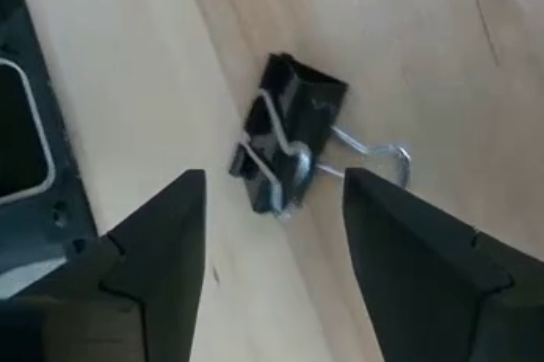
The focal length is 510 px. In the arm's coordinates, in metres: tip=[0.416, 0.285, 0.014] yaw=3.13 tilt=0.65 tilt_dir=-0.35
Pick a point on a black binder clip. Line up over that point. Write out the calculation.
Black binder clip: at (287, 133)
Going straight down, the gripper lands at: (299, 188)
Gap right in the picture ≈ -0.002 m
Gap up in the picture ≈ 0.012 m
Picture right, in the arm's axes = (cos(yaw), sin(yaw)) = (cos(3.13), sin(3.13)) = (-1.000, 0.012)
Picture up, in the arm's axes = (-sin(yaw), cos(yaw)) = (-0.012, -1.000)
Move = gap right · picture right + gap up · picture up = -0.002 · (-1.000, 0.012) + 0.012 · (-0.012, -1.000) = (0.002, -0.012) m
New position = tip + move = (0.416, 0.285) + (0.002, -0.012) = (0.418, 0.273) m
Length of the move = √(0.002² + (-0.012)²) = 0.012 m
Lined up already (within 0.02 m)? 0.012 < 0.02, so yes
